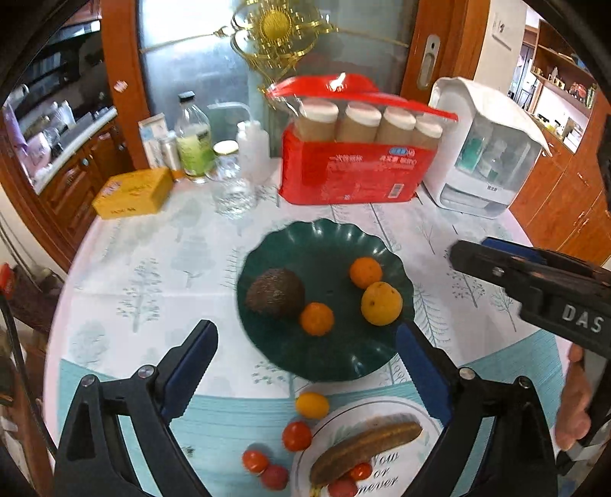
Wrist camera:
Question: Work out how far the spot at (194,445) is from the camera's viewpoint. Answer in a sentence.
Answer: The spot at (194,445) appears at a camera distance of 19.0 cm.

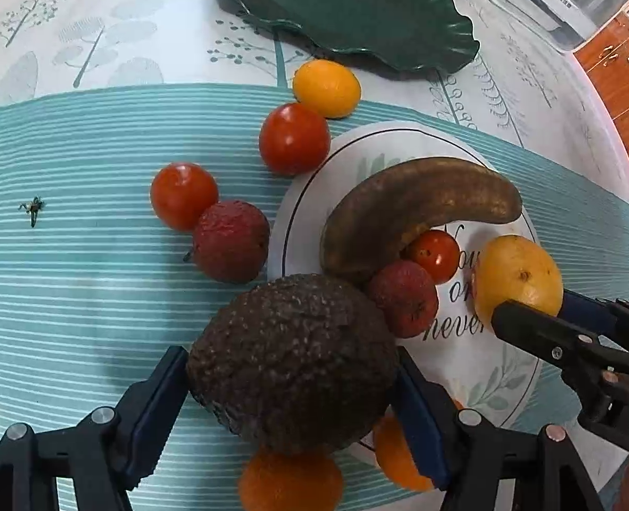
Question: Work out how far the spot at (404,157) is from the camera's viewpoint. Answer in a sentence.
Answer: The spot at (404,157) appears at a camera distance of 17.9 cm.

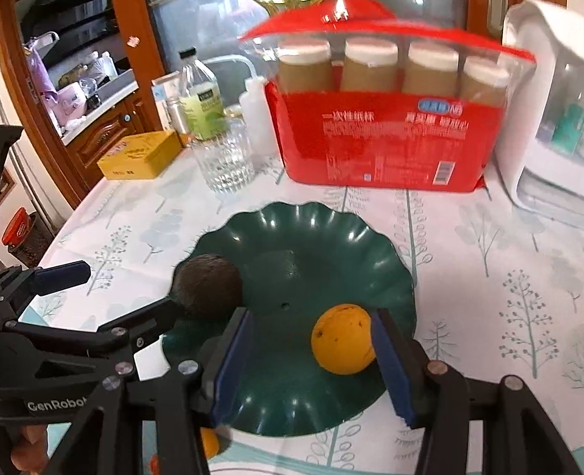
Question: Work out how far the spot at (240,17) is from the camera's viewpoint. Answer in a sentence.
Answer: The spot at (240,17) appears at a camera distance of 38.6 cm.

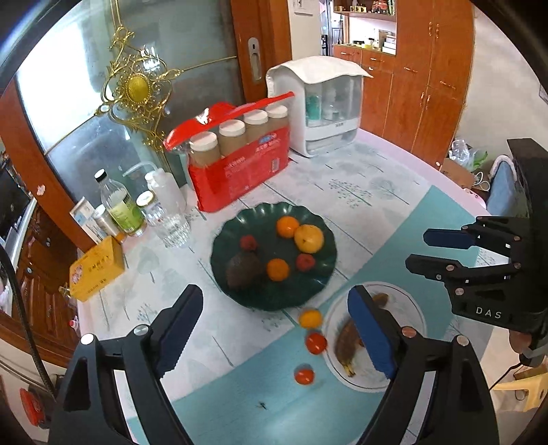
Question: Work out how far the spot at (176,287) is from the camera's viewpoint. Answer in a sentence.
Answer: The spot at (176,287) appears at a camera distance of 38.5 cm.

